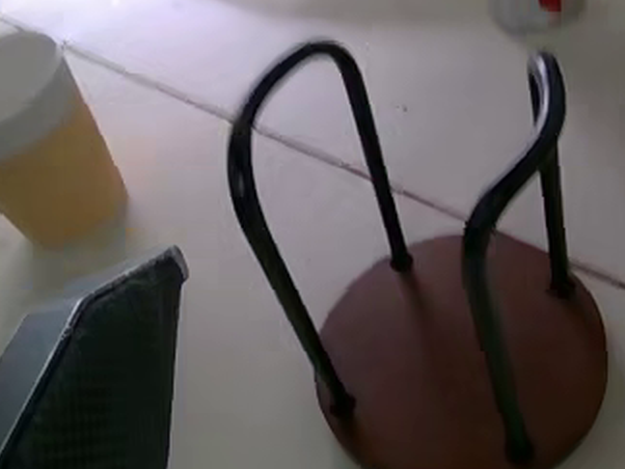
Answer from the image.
Could you check which is nearer to the camera, the spot at pixel 139,224 or the spot at pixel 271,12?
=> the spot at pixel 139,224
Could you check which is nearer to the camera, the spot at pixel 118,317 or the spot at pixel 149,62?
=> the spot at pixel 118,317
Could you check which is nearer to the camera, the spot at pixel 182,49 or the spot at pixel 66,195?
=> the spot at pixel 66,195
Need depth of the spot at pixel 218,53 from the camera. Roughly is fine.
=> 45cm
The spot at pixel 218,53 to the spot at pixel 118,317, how far? Roughly is fine.
=> 38cm
Please give distance of the spot at pixel 271,12 from the spot at pixel 182,49. Roughly is fine.
=> 6cm
How far are the spot at pixel 149,62 and the spot at pixel 139,224 from each other? Roughly is fine.
=> 14cm
